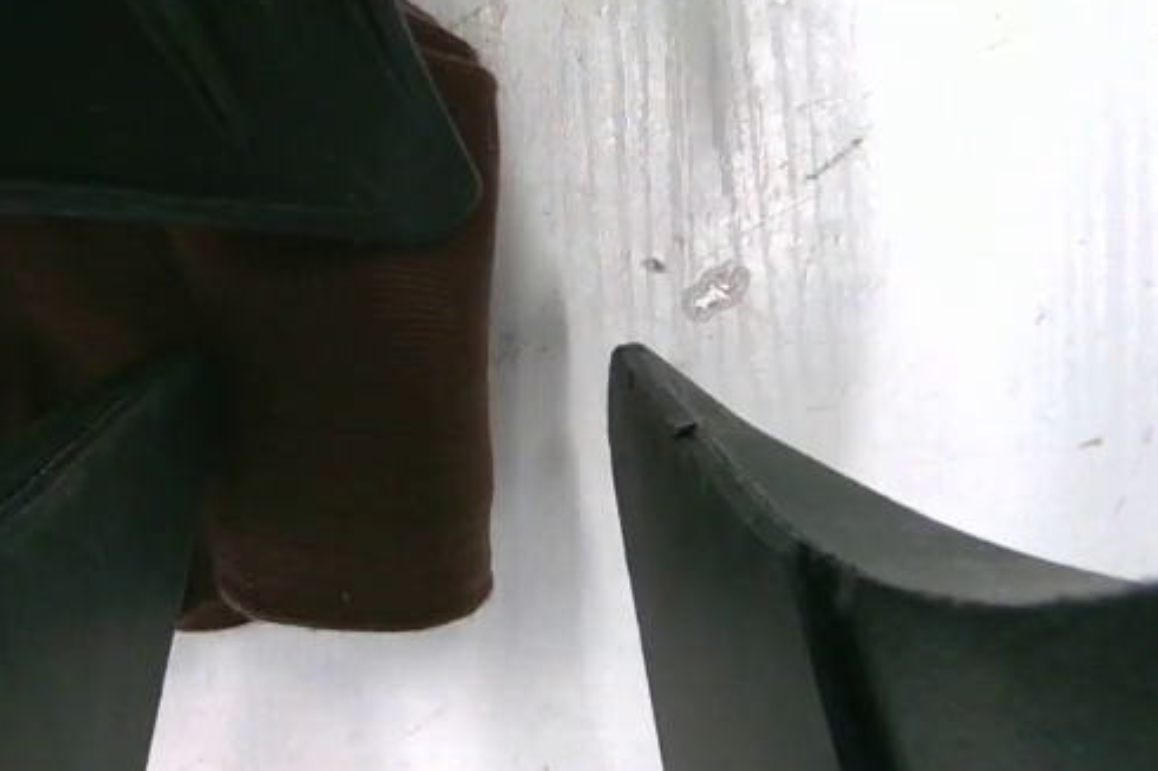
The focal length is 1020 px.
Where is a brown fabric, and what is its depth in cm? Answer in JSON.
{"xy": [1, 302], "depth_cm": 15.4}
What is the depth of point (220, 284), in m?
0.144
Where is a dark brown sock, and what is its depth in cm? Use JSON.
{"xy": [347, 331], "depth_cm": 14.2}
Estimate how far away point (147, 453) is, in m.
0.116
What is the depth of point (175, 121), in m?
0.111
